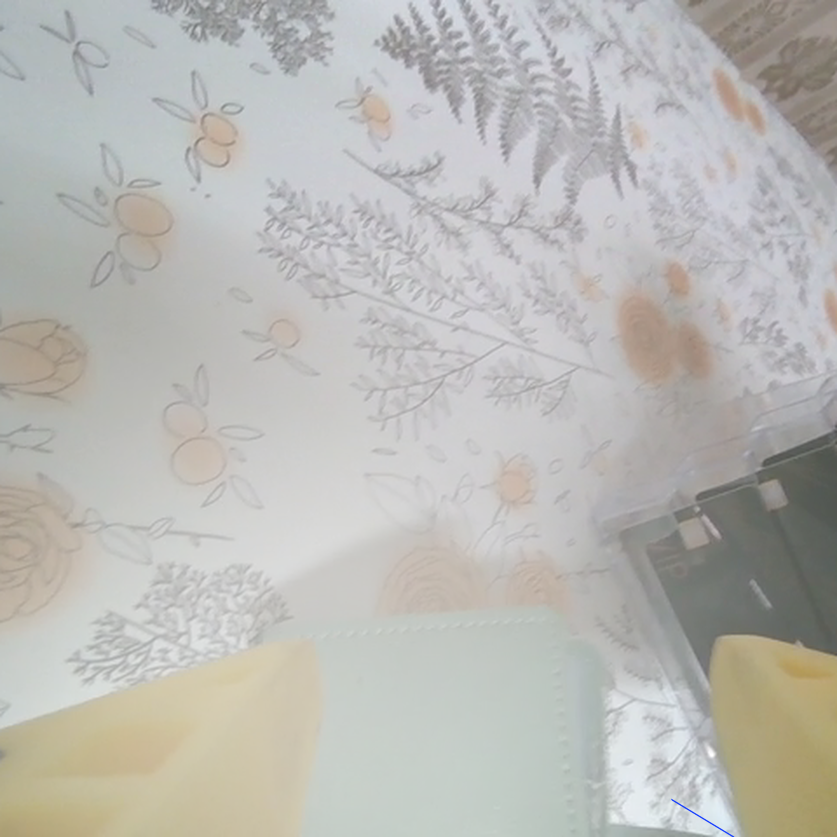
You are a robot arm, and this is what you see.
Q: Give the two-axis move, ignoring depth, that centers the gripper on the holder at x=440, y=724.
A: The move is 1.5 cm to the left and 4.4 cm down.
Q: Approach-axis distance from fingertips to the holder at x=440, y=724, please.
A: It's 2.7 cm.
